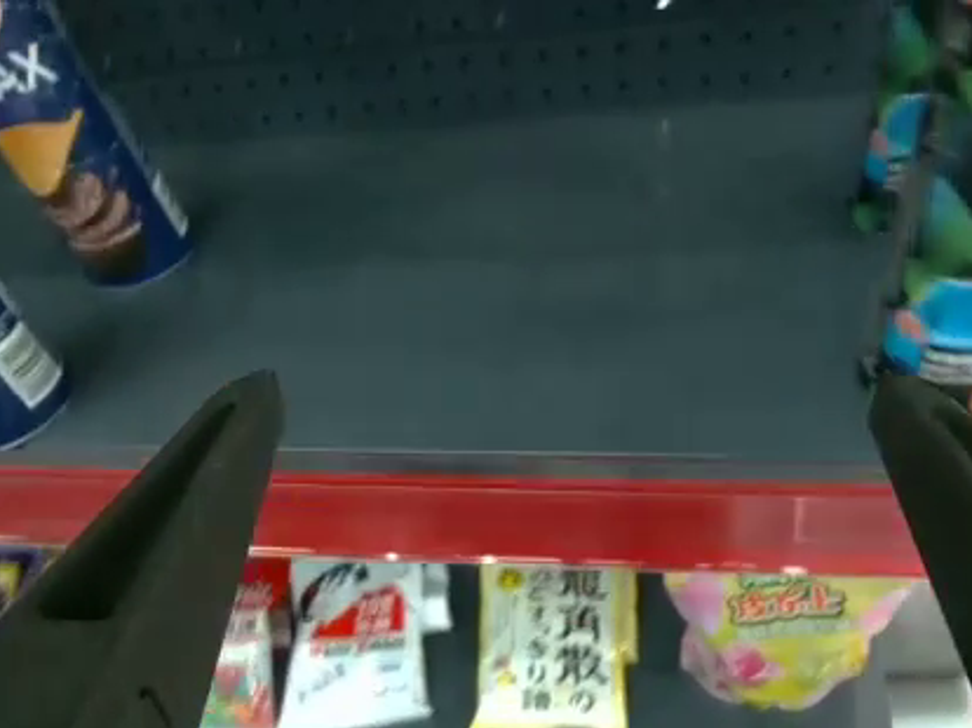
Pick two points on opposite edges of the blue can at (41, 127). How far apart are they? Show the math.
True size ~ 5.3 cm
Opposite edges: (2, 156), (95, 89)
Apparent size = sqrt((95 - 2)**2 + (156 - 89)**2) = 115 px
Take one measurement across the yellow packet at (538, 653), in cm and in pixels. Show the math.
True size ~ 12.2 cm
Opposite edges: (481, 653), (622, 655)
Apparent size = sqrt((622 - 481)**2 + (655 - 653)**2) = 141 px
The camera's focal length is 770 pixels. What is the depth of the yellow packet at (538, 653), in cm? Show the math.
Depth = focal length * true size / apparent size = 770 * 12.2 / 141 = 66.6 cm
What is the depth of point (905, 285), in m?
0.253
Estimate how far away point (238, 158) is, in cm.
50.7
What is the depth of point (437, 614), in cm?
70.8
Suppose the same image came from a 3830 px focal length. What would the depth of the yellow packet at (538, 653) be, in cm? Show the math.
Depth = focal length * true size / apparent size = 3830 * 12.2 / 141 = 331.4 cm
